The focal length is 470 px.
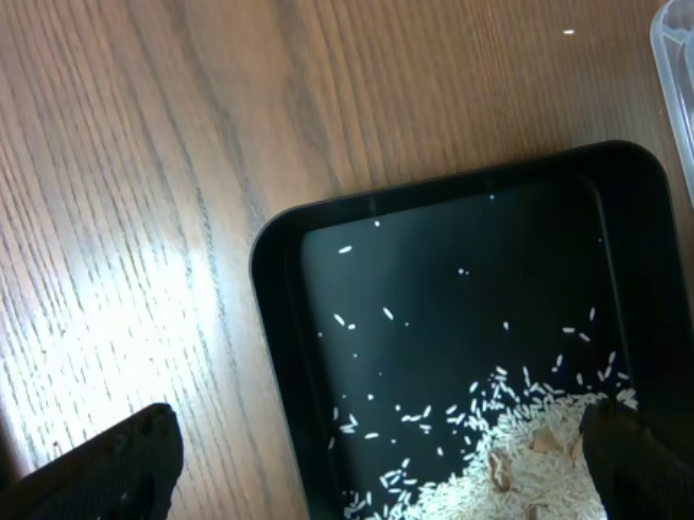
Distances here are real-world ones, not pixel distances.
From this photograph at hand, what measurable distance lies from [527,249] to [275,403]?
153mm

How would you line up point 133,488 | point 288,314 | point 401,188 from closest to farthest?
1. point 133,488
2. point 401,188
3. point 288,314

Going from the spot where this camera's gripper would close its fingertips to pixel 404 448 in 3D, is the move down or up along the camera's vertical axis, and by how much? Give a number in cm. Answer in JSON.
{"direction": "down", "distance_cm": 6.4}

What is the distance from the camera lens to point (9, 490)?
2.55 inches

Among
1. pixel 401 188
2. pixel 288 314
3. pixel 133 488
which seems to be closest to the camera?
pixel 133 488

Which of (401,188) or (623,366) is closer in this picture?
(401,188)

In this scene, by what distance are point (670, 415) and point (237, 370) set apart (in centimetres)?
22.2

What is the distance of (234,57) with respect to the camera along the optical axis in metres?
0.234

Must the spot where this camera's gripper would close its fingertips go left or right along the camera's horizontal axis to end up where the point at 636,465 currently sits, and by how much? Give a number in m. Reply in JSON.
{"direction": "right", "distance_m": 0.041}

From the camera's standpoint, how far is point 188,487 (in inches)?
9.74

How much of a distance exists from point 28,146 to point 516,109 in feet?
0.797

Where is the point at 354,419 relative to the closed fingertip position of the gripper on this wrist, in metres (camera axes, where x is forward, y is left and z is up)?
(0.147, 0.001, -0.048)

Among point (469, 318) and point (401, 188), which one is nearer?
point (401, 188)

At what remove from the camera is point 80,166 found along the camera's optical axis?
0.776 feet

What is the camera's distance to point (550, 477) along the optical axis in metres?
0.241

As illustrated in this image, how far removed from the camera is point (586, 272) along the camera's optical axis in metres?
0.240

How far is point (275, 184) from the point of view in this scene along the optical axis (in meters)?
0.239

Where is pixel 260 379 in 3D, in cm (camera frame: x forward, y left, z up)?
(24.5, 4.4, -6.1)

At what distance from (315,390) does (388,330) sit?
0.157ft

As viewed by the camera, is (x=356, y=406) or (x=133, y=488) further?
(x=356, y=406)

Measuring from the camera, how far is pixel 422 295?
0.782ft

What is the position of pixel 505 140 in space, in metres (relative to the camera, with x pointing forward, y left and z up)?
(0.239, -0.083, 0.062)

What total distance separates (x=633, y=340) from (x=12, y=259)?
0.318m

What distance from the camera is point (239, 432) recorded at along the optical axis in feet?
0.808

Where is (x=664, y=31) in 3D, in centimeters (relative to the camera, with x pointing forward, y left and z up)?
(23.6, -16.9, 12.2)

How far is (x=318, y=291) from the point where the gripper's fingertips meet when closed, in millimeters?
145

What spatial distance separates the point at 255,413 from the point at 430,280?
113 mm
